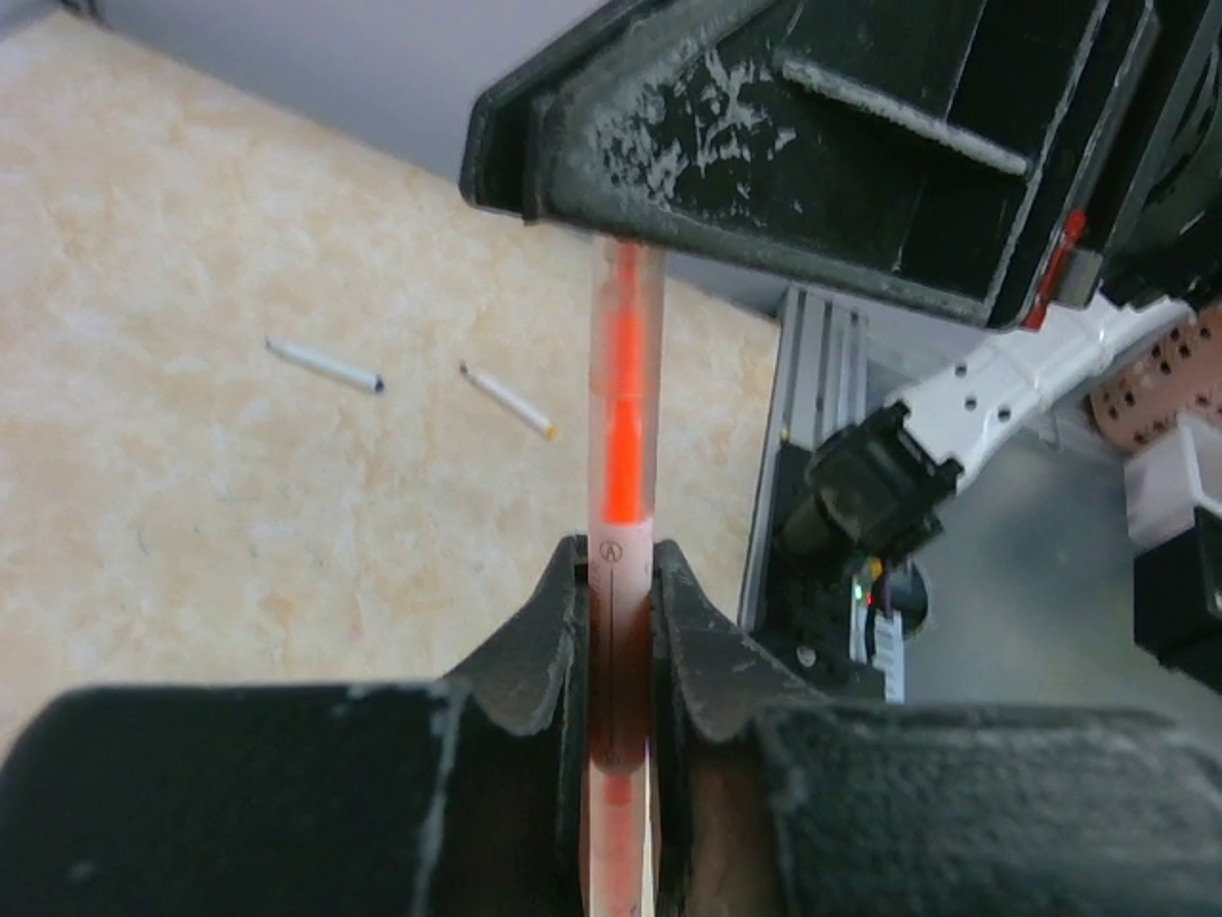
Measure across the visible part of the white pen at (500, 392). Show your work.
Real size ~ 9.0 cm
Opposite edges: (461, 363), (556, 434)
Apparent size = sqrt((556 - 461)**2 + (434 - 363)**2) = 119 px
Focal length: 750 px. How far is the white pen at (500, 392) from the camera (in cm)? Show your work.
Depth = focal length * real size / apparent size = 750 * 9.0 / 119 = 56.7 cm
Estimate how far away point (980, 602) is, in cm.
60.0
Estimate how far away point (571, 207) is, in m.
0.075
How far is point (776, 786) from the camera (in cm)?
4.2
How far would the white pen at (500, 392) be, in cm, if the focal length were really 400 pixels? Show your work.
Depth = focal length * real size / apparent size = 400 * 9.0 / 119 = 30.3 cm
